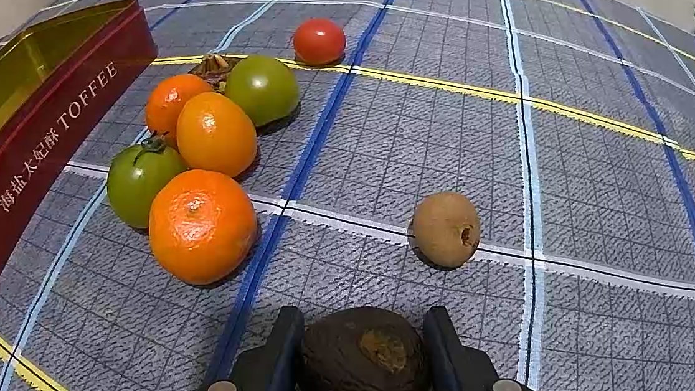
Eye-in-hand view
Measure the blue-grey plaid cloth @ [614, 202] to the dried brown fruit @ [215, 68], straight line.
8.6 in

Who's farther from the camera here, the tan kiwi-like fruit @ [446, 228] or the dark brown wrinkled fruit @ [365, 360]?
The tan kiwi-like fruit

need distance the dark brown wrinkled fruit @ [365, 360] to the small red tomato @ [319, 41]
7.1 in

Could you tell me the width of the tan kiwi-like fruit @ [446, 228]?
1.0 in

